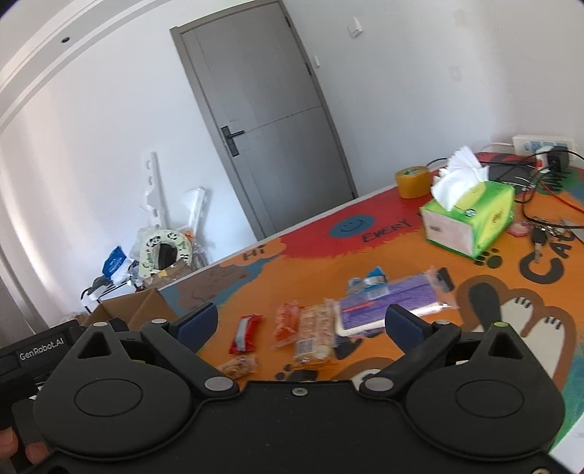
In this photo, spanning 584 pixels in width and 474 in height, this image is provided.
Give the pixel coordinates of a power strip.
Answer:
[540, 144]

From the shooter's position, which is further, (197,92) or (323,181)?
(323,181)

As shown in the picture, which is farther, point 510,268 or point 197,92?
point 197,92

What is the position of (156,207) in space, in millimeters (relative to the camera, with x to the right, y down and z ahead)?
(-1002, -229, 1717)

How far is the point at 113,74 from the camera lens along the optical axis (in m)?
1.386

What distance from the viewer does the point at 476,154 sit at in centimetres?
63.9

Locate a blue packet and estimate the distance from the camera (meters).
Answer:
[367, 283], 0.313 meters

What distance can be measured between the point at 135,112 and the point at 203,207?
89.7 centimetres

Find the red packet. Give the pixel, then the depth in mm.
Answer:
(245, 334), 324 mm

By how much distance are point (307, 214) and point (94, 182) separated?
1707mm

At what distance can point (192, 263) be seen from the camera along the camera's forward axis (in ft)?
5.657

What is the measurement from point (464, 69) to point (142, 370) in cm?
93.9

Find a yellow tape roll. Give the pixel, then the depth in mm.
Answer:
[412,181], 526 mm

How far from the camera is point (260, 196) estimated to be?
1963 millimetres

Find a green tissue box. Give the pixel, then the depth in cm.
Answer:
(471, 219), 28.5 cm

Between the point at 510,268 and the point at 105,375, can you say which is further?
the point at 510,268

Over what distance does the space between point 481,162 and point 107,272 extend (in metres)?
2.298

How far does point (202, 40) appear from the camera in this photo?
147.7cm

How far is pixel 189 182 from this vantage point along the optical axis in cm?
180.7

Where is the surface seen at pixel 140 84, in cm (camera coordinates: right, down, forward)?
(-115.0, -112.5, 147.9)

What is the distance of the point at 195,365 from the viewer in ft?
0.208

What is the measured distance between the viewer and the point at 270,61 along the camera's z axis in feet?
5.396
